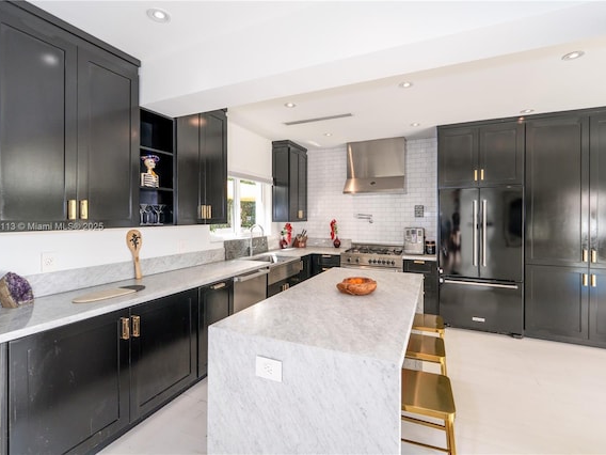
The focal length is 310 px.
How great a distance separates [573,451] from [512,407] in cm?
47

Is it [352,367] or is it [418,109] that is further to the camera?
[418,109]

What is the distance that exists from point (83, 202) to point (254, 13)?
1652 millimetres

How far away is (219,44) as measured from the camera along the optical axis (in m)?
2.16

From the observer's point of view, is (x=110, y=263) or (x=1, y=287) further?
(x=110, y=263)

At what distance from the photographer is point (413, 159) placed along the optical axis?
4837mm

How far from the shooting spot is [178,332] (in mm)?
2453

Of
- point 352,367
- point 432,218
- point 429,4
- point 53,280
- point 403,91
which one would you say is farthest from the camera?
point 432,218

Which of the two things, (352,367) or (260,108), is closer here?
(352,367)

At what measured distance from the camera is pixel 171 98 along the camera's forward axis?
239 cm

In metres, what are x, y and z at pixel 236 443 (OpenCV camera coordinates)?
(-0.31, 1.02, 1.47)

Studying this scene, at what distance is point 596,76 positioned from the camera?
2.64 meters

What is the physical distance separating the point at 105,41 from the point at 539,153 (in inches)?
176

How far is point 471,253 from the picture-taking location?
3.96 m

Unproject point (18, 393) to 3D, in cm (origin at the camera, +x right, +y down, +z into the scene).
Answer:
(-140, 82, 155)

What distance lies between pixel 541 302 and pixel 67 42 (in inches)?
202

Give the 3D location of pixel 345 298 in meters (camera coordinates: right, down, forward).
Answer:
(0.28, 0.48, 2.08)

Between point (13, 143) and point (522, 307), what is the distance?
4.95 metres

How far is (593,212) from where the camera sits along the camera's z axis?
3.45 meters

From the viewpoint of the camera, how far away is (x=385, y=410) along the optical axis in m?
1.20

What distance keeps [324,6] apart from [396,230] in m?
3.74

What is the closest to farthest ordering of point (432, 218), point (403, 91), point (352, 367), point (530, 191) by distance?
point (352, 367)
point (403, 91)
point (530, 191)
point (432, 218)

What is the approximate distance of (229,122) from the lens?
4.04 metres
